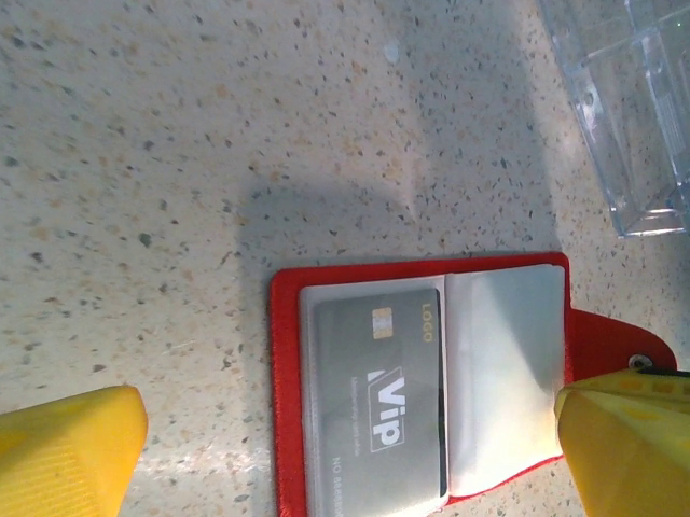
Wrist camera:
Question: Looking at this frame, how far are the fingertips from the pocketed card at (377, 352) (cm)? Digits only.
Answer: 6.2

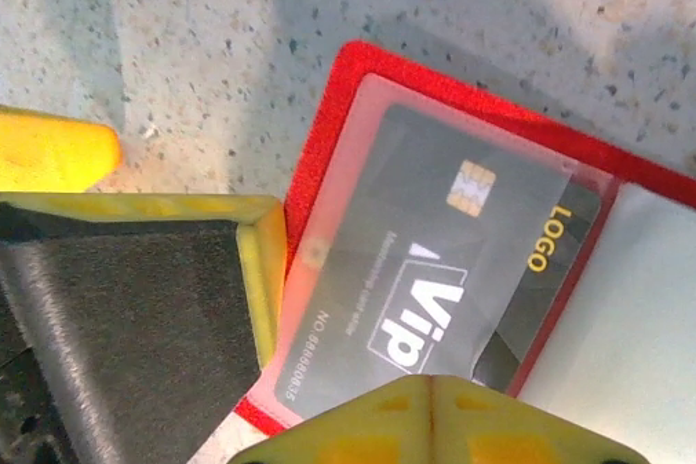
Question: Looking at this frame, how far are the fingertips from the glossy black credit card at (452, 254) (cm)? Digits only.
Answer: 4.4

